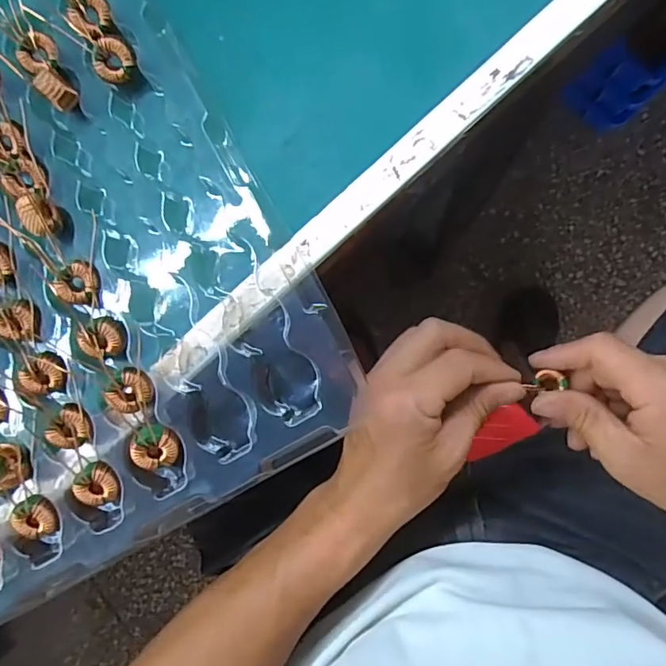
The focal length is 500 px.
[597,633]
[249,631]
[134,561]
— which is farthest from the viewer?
[134,561]

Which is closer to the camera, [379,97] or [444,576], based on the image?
[379,97]

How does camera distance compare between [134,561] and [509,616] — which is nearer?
[509,616]

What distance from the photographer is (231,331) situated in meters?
0.255

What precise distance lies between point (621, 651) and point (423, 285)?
0.737 m

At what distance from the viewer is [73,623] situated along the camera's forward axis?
101.6cm

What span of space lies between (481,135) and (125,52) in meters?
0.784

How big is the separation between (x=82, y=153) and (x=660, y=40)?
83.9 cm

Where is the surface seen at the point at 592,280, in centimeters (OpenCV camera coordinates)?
(47.3, -9.6, 91.2)

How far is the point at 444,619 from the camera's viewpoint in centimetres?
27.8

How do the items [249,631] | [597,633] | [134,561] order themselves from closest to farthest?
[597,633]
[249,631]
[134,561]

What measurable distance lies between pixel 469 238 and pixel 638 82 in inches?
13.35

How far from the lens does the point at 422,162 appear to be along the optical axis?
0.809 feet

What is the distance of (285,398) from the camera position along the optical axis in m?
0.249

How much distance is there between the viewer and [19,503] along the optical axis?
0.250 metres

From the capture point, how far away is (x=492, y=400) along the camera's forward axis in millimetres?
291

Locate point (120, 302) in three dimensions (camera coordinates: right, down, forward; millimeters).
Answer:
(-108, -16, 254)

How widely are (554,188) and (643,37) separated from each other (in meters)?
0.254

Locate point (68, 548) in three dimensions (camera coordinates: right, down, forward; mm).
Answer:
(-132, 107, 249)

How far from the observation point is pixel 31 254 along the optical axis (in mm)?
261

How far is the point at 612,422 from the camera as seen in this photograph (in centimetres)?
27.9

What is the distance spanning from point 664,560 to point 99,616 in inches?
42.60

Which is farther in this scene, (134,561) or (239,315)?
(134,561)
